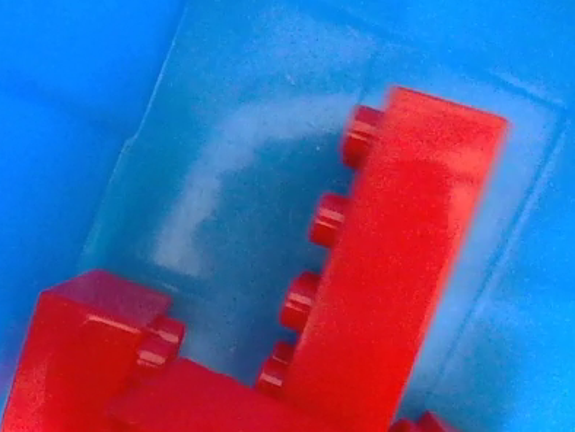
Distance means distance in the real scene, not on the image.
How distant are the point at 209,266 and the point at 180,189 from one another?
18 mm

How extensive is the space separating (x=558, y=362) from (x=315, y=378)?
0.062 meters

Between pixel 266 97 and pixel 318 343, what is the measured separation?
56 mm

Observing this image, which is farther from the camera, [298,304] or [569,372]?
[569,372]

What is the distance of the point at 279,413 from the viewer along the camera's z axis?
9.4cm

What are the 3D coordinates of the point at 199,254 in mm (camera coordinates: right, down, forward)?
(-20, 9, 126)

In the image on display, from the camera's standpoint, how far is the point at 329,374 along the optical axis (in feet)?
0.328

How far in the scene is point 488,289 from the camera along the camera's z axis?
0.423ft

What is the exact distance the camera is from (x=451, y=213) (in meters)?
0.099

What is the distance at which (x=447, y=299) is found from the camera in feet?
0.422

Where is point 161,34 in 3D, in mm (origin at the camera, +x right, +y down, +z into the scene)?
(-27, -38, 121)

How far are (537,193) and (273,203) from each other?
0.057 metres

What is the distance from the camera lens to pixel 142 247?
0.126m

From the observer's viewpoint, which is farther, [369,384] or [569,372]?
[569,372]

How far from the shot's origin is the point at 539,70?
12.8 cm

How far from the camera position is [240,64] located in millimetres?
126

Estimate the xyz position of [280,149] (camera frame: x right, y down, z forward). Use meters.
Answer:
(-0.002, -0.014, 0.127)

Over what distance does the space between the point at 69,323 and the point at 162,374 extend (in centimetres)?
2.0

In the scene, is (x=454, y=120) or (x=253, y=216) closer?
(x=454, y=120)

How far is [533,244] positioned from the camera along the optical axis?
12.9 centimetres
